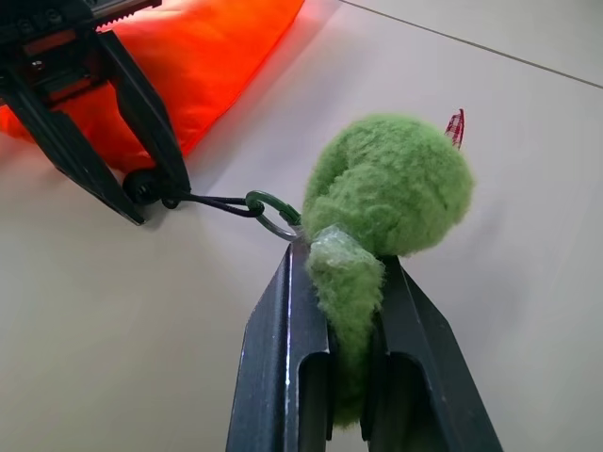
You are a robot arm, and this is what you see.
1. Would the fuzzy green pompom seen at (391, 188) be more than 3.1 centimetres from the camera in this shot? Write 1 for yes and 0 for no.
1
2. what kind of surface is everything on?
it's a plain, smooth, whitish surface with a thin dark line across one corner.
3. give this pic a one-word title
grip
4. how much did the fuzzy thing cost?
can't tell from a photo
